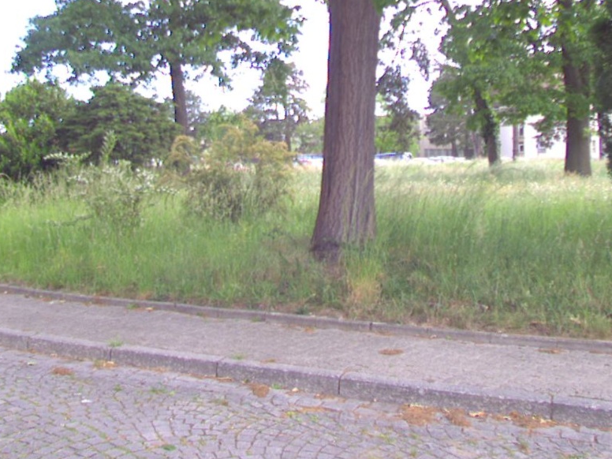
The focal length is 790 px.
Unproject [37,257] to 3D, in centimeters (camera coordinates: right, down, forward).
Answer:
(-348, 35, 1001)

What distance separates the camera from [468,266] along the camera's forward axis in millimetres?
8591

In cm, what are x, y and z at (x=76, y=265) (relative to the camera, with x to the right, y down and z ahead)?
(-271, 41, 913)

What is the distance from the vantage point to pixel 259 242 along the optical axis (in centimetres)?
994

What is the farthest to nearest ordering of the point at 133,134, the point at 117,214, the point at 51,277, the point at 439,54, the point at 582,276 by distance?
the point at 439,54 > the point at 133,134 > the point at 117,214 > the point at 51,277 > the point at 582,276

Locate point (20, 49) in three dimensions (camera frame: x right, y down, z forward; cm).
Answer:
(-980, -599, 2592)

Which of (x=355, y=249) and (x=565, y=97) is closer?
(x=355, y=249)

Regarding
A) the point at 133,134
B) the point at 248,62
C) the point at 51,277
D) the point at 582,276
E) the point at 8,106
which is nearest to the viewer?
the point at 582,276

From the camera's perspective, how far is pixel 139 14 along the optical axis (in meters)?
25.2

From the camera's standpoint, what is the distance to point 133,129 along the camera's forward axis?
1959 cm

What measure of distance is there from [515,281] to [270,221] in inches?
174

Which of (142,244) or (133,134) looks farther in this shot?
(133,134)

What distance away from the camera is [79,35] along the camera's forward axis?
2401 cm

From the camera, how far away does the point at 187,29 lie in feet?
85.2

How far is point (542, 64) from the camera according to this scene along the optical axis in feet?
124

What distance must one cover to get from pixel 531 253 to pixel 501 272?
0.95 meters

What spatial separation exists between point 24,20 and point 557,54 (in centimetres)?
2246

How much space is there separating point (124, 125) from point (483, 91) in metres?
21.4

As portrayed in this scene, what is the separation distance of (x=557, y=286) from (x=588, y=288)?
413 mm

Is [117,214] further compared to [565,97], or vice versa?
[565,97]

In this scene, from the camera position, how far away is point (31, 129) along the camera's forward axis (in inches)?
801

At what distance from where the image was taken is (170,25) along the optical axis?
29521 mm

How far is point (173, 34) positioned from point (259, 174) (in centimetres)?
1439
